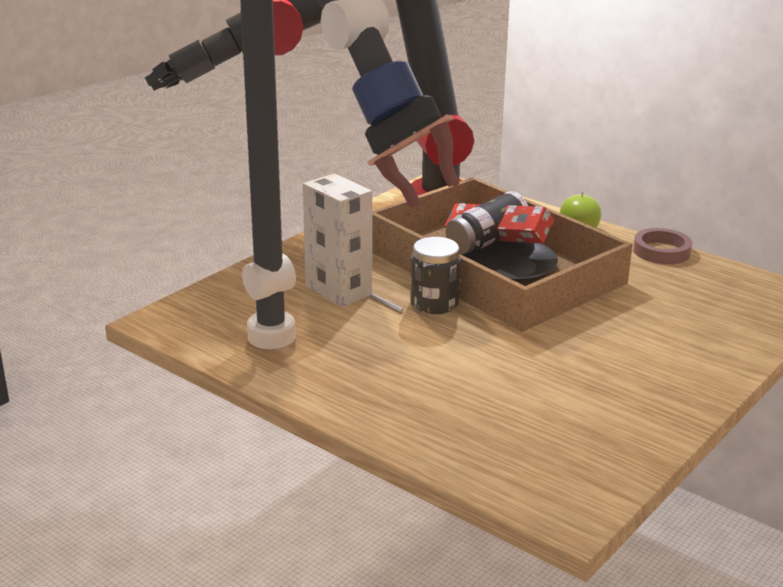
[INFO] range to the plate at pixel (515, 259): 2.00 m
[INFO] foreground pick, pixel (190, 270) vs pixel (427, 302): Pixel (427, 302)
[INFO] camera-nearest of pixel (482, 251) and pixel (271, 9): Pixel (271, 9)
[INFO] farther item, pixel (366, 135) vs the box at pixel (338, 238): The box at pixel (338, 238)
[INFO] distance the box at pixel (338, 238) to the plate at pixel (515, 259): 0.36 m
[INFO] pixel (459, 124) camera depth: 2.11 m
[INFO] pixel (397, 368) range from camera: 1.69 m
